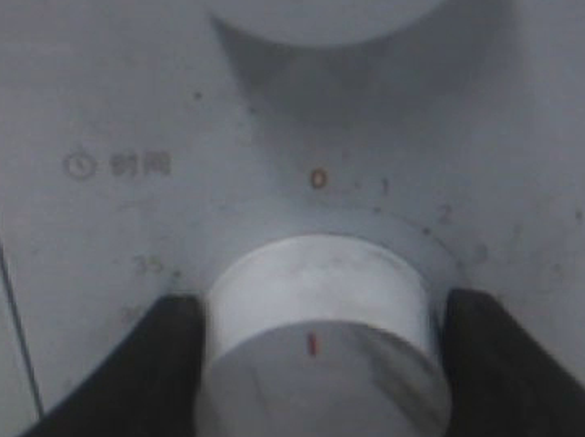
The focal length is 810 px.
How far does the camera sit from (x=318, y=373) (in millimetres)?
111

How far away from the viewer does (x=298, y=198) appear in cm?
11.6

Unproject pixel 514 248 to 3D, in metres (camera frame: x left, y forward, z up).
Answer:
(-0.033, 0.122, -0.004)

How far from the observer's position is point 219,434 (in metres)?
0.119

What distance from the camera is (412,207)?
0.384 ft

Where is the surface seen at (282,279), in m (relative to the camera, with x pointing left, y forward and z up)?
(0.001, 0.114, -0.008)

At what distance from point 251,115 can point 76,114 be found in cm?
2.3

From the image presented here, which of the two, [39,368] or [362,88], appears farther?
[39,368]

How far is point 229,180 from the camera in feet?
0.374

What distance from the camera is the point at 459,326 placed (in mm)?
108

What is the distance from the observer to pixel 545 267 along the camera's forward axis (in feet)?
0.407

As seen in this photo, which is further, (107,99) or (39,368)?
(39,368)

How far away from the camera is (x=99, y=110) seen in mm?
107

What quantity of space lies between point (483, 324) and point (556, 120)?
30 millimetres

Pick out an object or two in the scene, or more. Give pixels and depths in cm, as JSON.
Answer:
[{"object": "timer knob", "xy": [316, 352], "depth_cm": 10.9}]

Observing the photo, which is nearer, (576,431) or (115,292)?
(576,431)

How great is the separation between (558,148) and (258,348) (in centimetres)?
5.0

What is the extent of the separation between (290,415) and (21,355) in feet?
0.153
